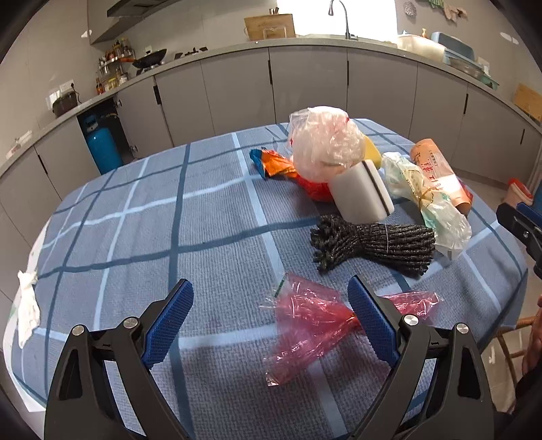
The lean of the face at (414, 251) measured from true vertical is 30°.
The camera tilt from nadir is 46°.
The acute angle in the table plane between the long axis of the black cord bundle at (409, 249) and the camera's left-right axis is 10°.
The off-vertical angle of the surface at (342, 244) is 31°.
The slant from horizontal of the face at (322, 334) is 27°.
